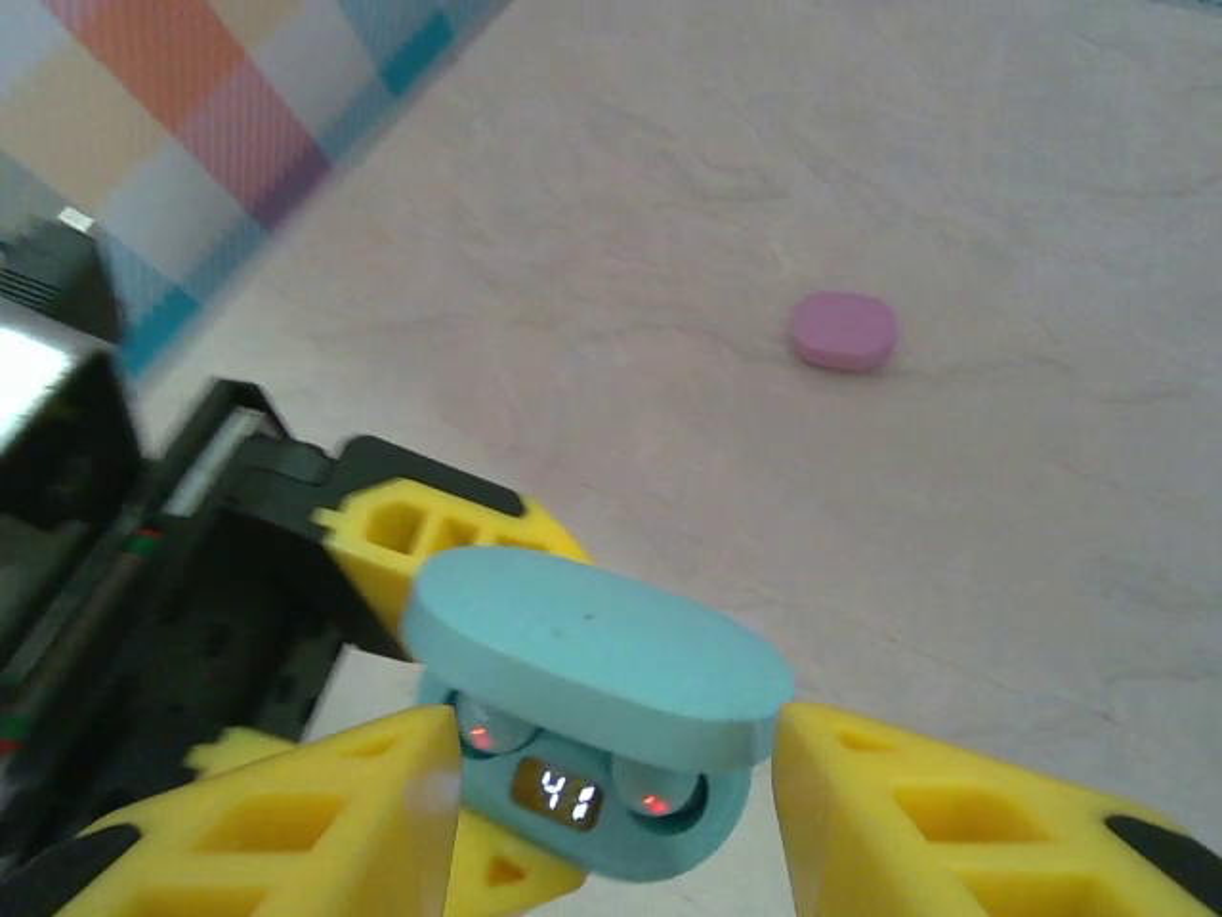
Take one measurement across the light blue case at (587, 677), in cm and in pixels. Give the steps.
Actual span ≈ 4.4 cm
Endpoints: (525, 836), (627, 579)
Span in pixels = sqrt((627 - 525)^2 + (836 - 579)^2) = 277 px
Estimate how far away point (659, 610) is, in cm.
11.8
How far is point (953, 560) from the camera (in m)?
0.385
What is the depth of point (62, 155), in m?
0.521
